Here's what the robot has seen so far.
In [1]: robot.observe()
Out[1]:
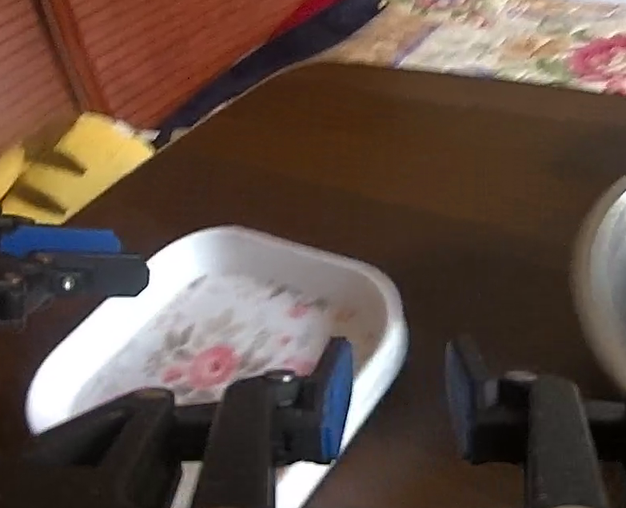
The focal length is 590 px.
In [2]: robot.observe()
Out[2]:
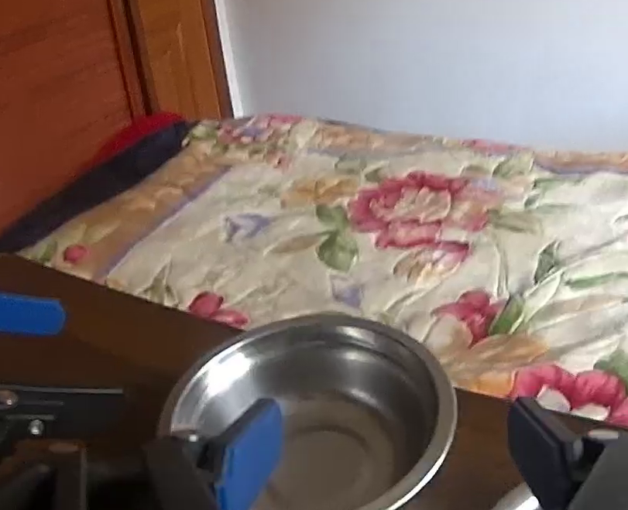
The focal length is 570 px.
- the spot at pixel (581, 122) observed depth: 1779 mm
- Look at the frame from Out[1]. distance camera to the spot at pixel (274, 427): 88 mm
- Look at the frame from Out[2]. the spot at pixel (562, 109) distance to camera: 1792 mm
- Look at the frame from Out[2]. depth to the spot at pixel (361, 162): 1225 mm
